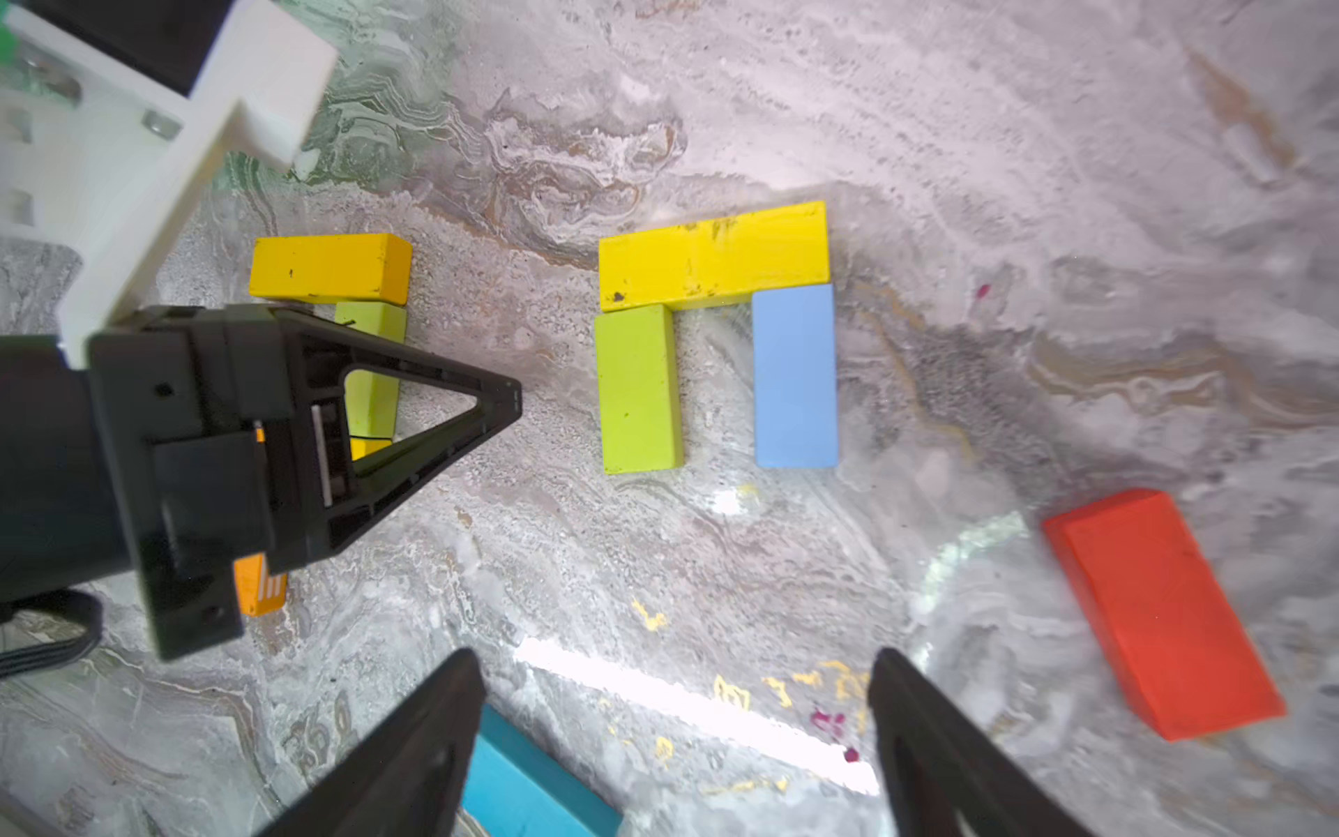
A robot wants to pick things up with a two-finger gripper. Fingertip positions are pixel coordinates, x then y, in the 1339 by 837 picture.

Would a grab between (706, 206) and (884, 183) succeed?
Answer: No

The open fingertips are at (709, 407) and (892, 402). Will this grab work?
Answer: Yes

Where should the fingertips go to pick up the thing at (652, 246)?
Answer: [[584, 361], [704, 348]]

